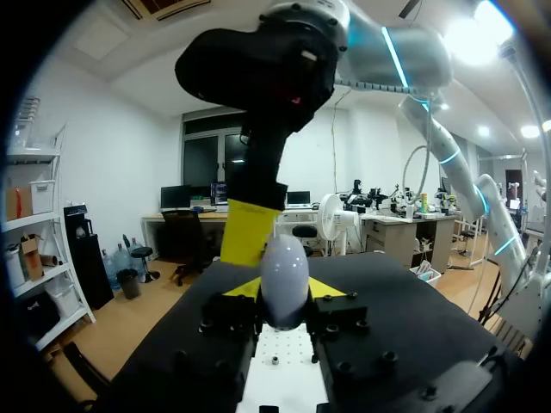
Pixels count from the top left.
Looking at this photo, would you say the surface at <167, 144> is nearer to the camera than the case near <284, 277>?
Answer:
No
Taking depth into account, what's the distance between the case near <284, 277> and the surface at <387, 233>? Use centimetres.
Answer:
approx 153.5 cm
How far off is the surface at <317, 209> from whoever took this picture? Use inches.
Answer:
Looks like 90.8 in.
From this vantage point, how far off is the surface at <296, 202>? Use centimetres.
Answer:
Close to 263.7 cm.
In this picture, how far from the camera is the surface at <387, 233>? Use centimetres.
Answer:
The surface at <387, 233> sits about 133.5 cm away.
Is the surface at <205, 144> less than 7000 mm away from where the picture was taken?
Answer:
Yes
